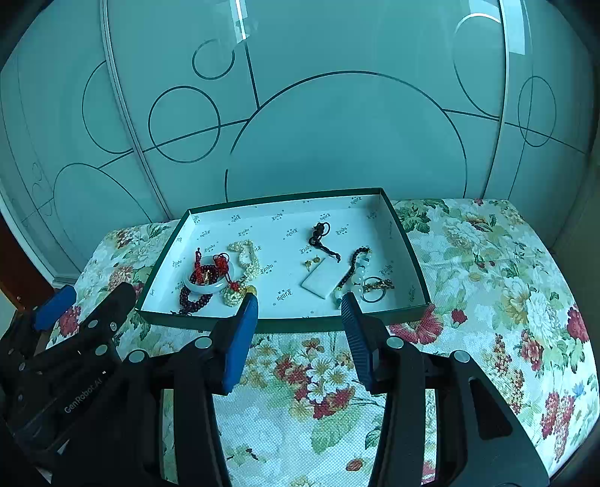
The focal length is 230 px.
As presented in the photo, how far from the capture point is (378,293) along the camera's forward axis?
0.800 ft

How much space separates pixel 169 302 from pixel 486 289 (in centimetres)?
41.5

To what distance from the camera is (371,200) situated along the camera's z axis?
34.9cm

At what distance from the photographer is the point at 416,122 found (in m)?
0.315

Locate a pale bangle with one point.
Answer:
(210, 287)

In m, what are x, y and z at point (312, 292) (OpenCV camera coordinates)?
(0.013, 0.058, 0.259)

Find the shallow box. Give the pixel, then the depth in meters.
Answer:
(278,325), 0.210 meters

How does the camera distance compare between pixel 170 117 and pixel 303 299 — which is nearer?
pixel 303 299

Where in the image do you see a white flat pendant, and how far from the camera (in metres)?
(324, 279), 0.267 metres

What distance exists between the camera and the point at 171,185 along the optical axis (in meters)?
0.412

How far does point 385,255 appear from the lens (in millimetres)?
283

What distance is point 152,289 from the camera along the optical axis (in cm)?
26.0

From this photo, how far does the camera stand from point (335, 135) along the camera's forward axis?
0.344m

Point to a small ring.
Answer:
(373, 294)

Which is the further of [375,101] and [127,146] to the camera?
[127,146]

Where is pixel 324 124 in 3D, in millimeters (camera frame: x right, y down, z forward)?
(38, -186, 333)

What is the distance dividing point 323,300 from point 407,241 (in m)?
0.119

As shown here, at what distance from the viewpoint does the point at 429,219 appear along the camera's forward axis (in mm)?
326

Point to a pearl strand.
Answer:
[246,259]

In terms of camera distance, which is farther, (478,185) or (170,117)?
(478,185)

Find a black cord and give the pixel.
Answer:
(318, 229)

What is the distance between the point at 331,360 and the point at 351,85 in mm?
364

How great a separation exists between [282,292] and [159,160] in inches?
13.94
